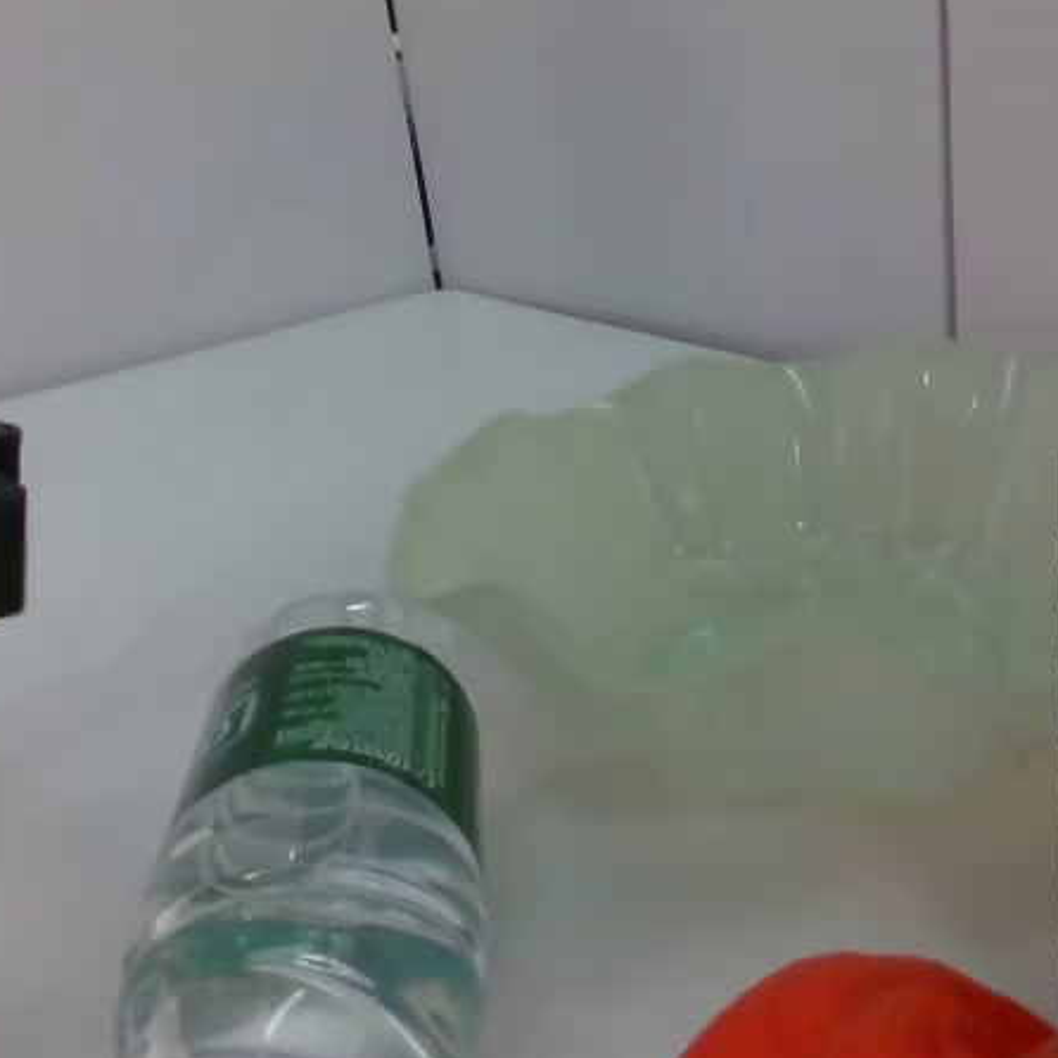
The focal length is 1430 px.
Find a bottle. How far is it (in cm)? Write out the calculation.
Position in the image: (311, 919)
Opposite edges: (169, 832), (475, 832)
Apparent size = 475 - 169 = 306 px
Actual size ~ 5.4 cm
Distance = focal length * actual size / apparent size = 1430 * 5.4 / 306 = 25.2 cm
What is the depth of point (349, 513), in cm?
55.1
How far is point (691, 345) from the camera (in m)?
0.707
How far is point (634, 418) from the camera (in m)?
0.456
